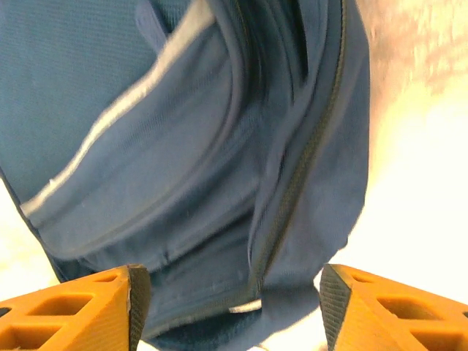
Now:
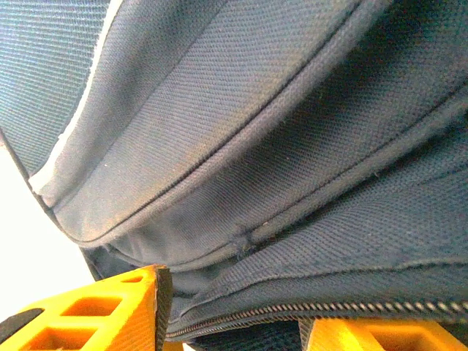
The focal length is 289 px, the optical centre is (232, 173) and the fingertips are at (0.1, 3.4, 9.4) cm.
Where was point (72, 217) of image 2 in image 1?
[53, 236]
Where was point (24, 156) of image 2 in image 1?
[17, 187]
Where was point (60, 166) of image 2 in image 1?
[48, 201]
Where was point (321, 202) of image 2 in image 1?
[200, 241]
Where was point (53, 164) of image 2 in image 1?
[42, 198]
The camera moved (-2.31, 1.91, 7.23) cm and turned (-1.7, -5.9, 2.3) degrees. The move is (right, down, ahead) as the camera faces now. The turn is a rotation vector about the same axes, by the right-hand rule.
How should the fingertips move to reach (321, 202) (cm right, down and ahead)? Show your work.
In image 1: (200, 241)
Lens distortion: small
With the camera's turn undone = (200, 241) rotated by (1.7, 5.9, -2.3) degrees = (233, 232)
Disparity in x = 233 − 321 = -88 px
Pixels from centre = 233 − 232 = 1 px
Depth = (focal length × move right − pixels from centre × move ahead) ÷ disparity = (289 × (-2.31) − 1 × 7.23) ÷ (-88) = (-667.59 − 7.23) ÷ (-88) = -674.82 ÷ (-88) = 7.7 cm
Right of the camera = (x − centre x) × depth ÷ focal length = (321 − 232) × 7.7 ÷ 289 = 2.4 cm
Down from the camera = (y − centre y) × depth ÷ focal length = (202 − 173) × 7.7 ÷ 289 = 0.8 cm
From the fingertips = (right, down, depth) − fingertips = (2.4, 0.8, 7.7) − (0.1, 3.4, 9.4) = (2.3, -2.6, -1.7) cm
Between the fingers? no
